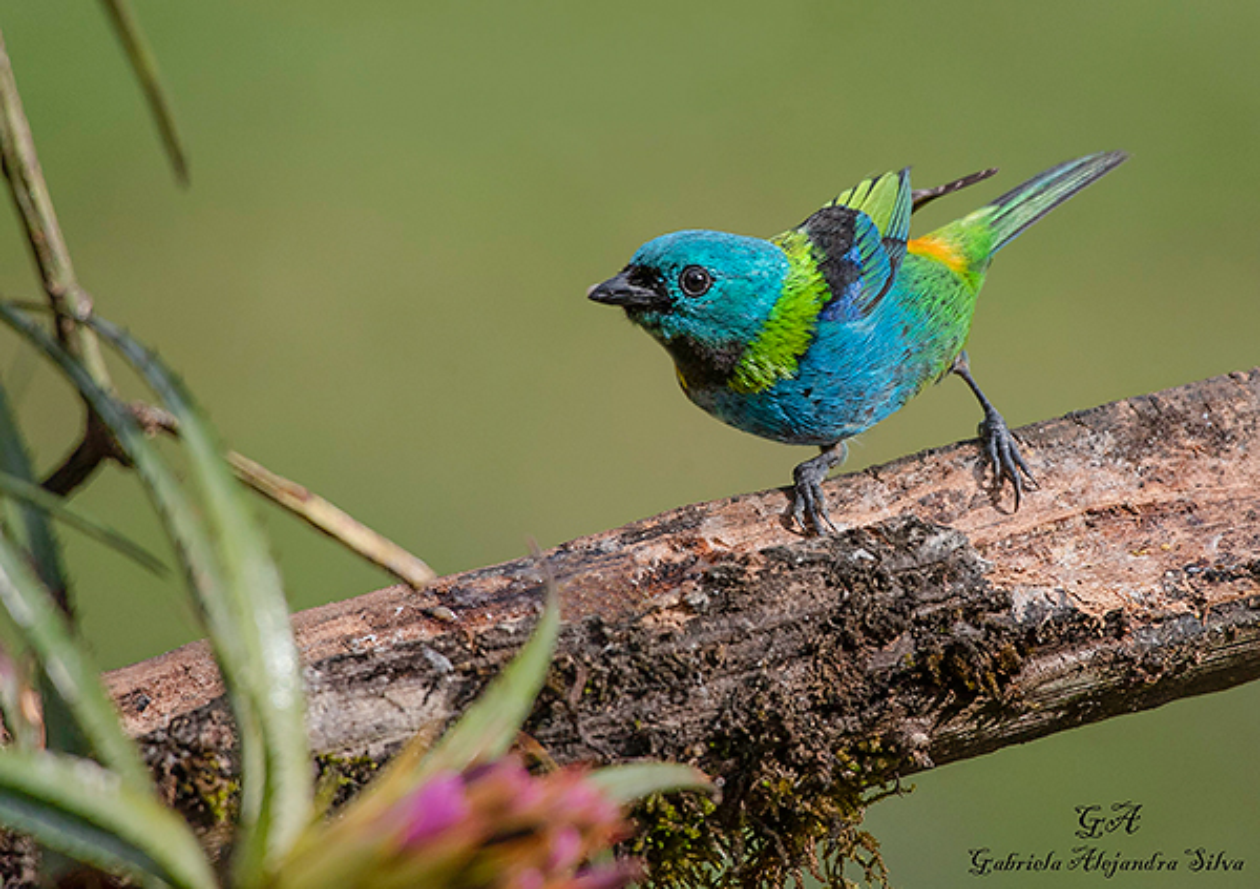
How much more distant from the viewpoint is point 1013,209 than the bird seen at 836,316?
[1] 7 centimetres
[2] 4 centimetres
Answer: 1
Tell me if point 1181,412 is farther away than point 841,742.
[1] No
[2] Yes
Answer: 2
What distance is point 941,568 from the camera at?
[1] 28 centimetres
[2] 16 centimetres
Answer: 1
